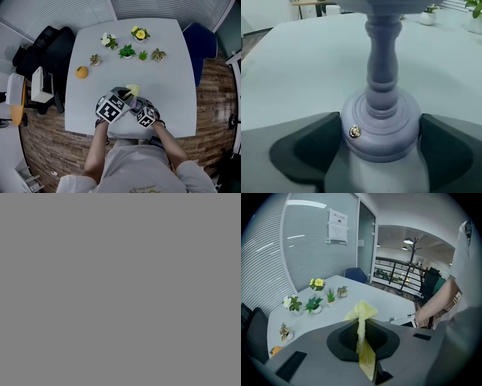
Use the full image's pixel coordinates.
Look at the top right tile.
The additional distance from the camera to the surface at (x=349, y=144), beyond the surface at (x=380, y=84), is three centimetres.
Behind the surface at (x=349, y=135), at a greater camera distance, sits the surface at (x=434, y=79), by six centimetres.
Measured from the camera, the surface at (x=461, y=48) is twenty-two centimetres away.
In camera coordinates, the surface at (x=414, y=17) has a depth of forty-two centimetres.
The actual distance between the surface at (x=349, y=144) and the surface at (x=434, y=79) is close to fourteen centimetres.
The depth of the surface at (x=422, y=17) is thirty-two centimetres.
